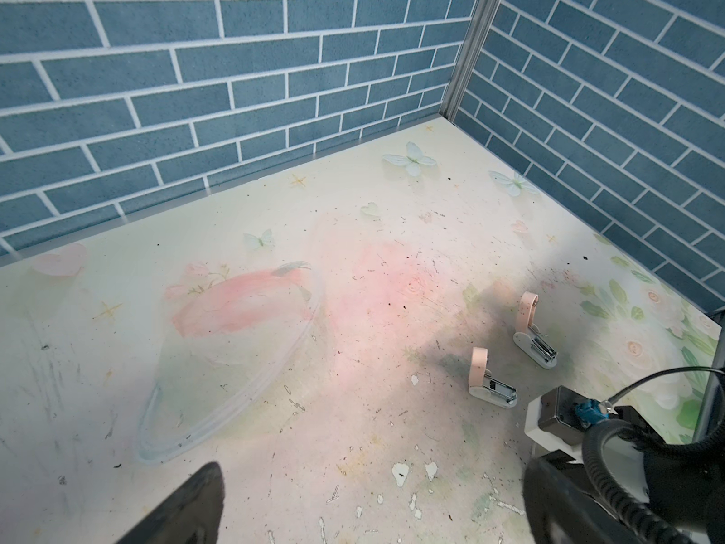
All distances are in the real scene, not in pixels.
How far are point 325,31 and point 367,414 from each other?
0.521 metres

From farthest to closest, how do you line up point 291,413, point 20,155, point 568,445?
point 20,155 → point 291,413 → point 568,445

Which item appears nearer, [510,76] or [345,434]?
[345,434]

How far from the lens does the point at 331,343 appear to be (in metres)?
0.382

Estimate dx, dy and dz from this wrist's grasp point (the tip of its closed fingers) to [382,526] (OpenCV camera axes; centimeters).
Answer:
(1.8, 17.3, 18.9)

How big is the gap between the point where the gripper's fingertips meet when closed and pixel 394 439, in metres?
0.267

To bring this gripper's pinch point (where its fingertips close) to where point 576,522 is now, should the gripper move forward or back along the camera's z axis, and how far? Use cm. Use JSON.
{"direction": "back", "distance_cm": 2.7}

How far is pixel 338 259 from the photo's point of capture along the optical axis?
0.463 metres

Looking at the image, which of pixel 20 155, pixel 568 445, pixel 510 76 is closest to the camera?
pixel 568 445

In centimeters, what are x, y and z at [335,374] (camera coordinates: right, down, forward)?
(-3.3, 11.6, 35.9)

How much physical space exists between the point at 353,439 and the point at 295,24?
1.705 ft

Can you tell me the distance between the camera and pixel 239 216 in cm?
47.7

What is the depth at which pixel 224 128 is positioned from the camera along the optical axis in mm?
486

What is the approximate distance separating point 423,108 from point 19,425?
0.861 metres

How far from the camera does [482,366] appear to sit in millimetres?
353

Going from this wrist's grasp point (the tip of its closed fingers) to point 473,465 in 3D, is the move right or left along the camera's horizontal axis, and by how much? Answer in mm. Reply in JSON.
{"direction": "right", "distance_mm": 123}

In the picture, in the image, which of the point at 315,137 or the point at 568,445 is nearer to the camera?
the point at 568,445

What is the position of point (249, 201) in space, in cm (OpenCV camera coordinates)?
(-18.0, -10.3, 50.1)

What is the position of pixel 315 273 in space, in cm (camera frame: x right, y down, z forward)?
(-6.8, 0.4, 44.0)

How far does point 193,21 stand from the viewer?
15.07 inches

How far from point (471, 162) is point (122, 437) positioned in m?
0.730

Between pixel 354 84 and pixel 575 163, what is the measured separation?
19.46 inches

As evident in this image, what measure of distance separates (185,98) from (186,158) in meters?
0.080

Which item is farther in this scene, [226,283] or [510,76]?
[510,76]

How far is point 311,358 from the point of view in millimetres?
366

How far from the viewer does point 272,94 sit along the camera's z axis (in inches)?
19.71

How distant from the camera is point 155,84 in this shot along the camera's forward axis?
0.395 metres
